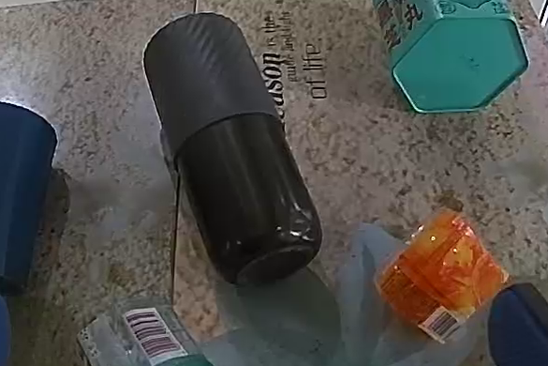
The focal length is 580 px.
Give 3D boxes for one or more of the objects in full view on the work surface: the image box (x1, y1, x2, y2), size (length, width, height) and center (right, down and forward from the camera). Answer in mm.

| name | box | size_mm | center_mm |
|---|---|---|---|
| black tumbler bottle | [144, 13, 322, 285] | [174, 68, 79] | [-31, -16, 367] |

